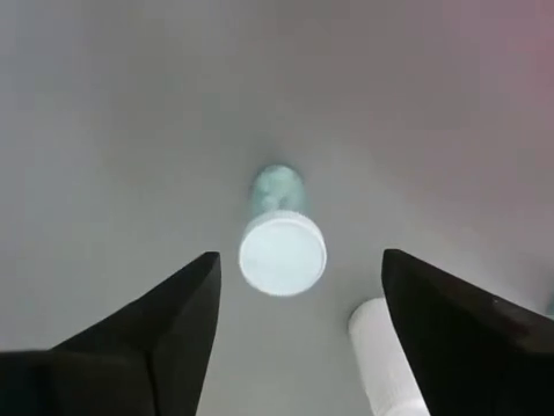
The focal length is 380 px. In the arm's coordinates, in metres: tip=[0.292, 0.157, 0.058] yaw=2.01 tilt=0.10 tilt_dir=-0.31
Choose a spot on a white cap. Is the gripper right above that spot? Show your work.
White cap: at (282, 252)
Where the gripper would land: (310, 268)
Gap right in the picture ≈ -0.008 m
Gap up in the picture ≈ 0.008 m
Picture right, in the arm's axes = (cos(yaw), sin(yaw)) = (cos(2.01), sin(2.01)) = (-0.425, 0.905)
Picture up, in the arm's axes = (-sin(yaw), cos(yaw)) = (-0.905, -0.425)
Move = gap right × picture right + gap up × picture up = -0.008 × (-0.425, 0.905) + 0.008 × (-0.905, -0.425) = (-0.004, -0.011) m
Goal = tip + move = (0.292, 0.157) + (-0.004, -0.011) = (0.288, 0.146) m
Length of the move = √((-0.004)² + (-0.011)²) = 0.012 m
Lined up (within 0.02 m)? 0.012 < 0.02, so yes
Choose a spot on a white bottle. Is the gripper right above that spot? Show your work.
White bottle: at (380, 349)
Where the gripper would land: (310, 268)
Gap right in the picture ≈ 0.034 m
Gap up in the picture ≈ -0.066 m
Picture right, in the arm's axes = (cos(yaw), sin(yaw)) = (cos(2.01), sin(2.01)) = (-0.425, 0.905)
Picture up, in the arm's axes = (-sin(yaw), cos(yaw)) = (-0.905, -0.425)
Move = gap right × picture right + gap up × picture up = 0.034 × (-0.425, 0.905) + (-0.066) × (-0.905, -0.425) = (0.045, 0.059) m
Goal = tip + move = (0.292, 0.157) + (0.045, 0.059) = (0.337, 0.216) m
Length of the move = √(0.045² + 0.059²) = 0.074 m
Lined up (within 0.02 m)? 0.074 ≥ 0.02, so no
